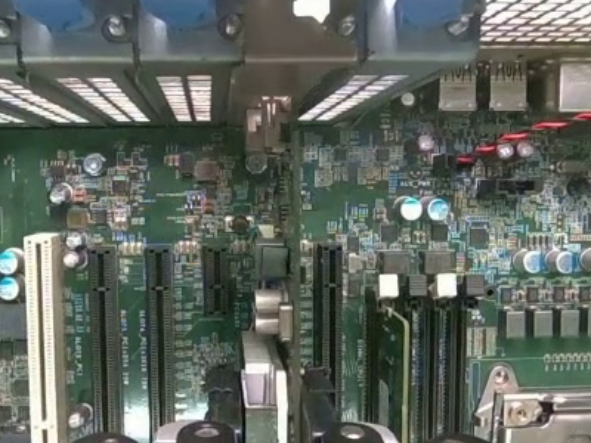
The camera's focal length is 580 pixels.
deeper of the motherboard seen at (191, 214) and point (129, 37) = the motherboard seen at (191, 214)
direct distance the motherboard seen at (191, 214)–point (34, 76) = 104 mm
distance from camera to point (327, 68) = 116 mm
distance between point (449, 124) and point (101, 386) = 157 mm
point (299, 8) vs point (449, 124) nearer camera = point (299, 8)
